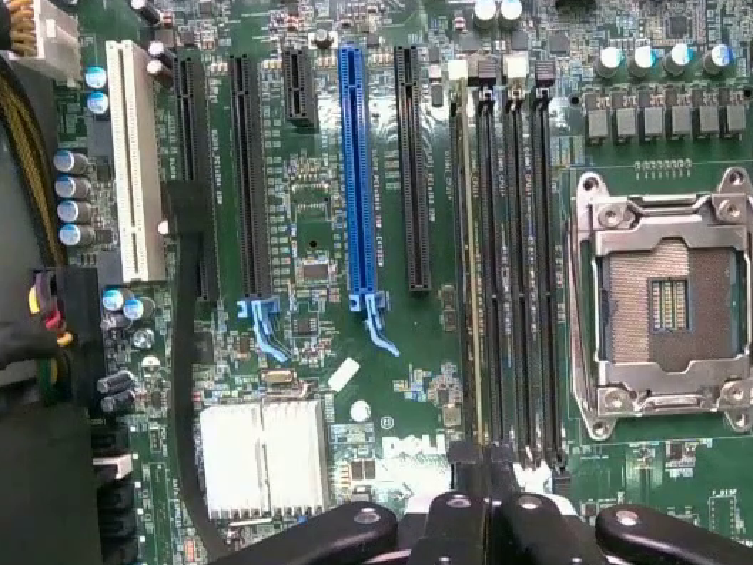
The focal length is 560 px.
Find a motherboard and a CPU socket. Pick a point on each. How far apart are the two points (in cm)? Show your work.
Motherboard: at (554, 203), depth: about 21.4 cm
CPU socket: at (668, 330), depth: about 21.5 cm
Gap across the image: about 6.6 cm
Depth gap = 21.5 - 21.4 = 0.1 cm
Distance = sqrt(gap across the image^2 + depth gap^2) = sqrt(6.6^2 + 0.1^2) = 6.6 cm
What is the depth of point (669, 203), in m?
0.212
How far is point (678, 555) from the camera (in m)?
0.089
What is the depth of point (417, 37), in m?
0.212
